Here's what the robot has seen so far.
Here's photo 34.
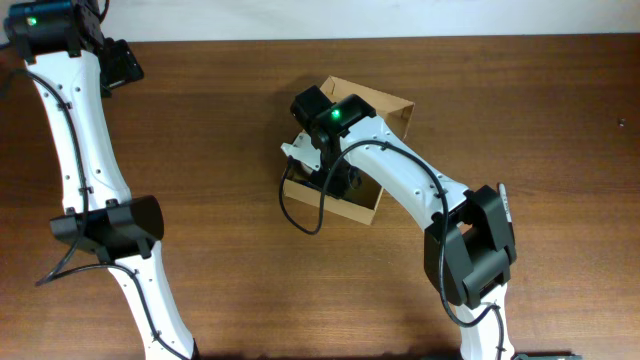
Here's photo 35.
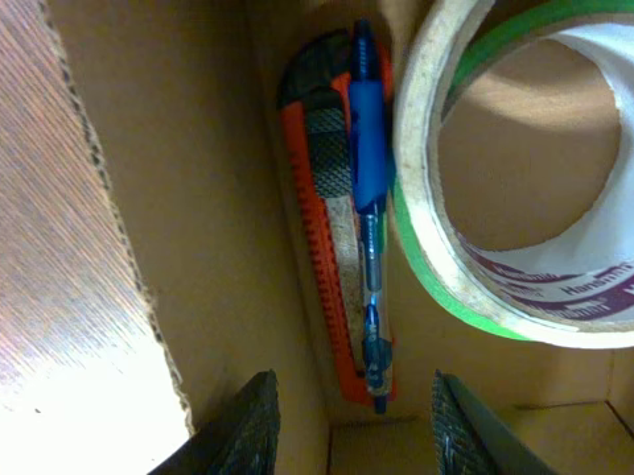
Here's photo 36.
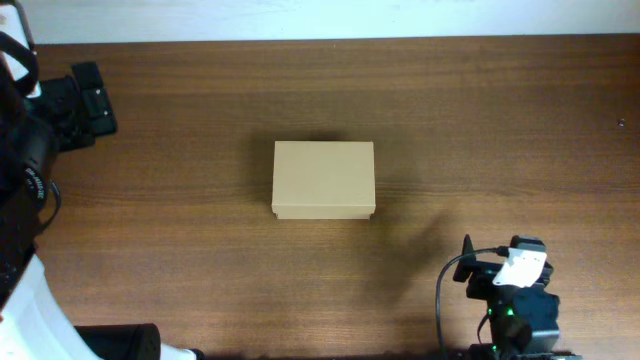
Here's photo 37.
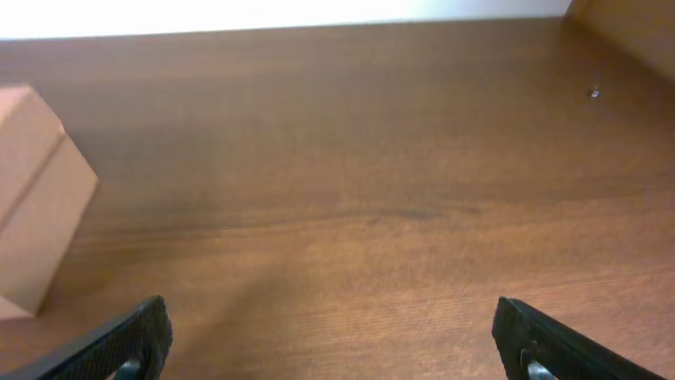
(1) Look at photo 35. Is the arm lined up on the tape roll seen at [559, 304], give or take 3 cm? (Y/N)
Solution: N
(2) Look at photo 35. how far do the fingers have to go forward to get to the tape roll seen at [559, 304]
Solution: roughly 1.7 cm
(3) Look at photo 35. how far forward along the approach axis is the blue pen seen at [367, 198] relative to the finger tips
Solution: roughly 5.8 cm
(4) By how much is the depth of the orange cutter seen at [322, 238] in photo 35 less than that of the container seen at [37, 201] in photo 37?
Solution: 9.5 cm
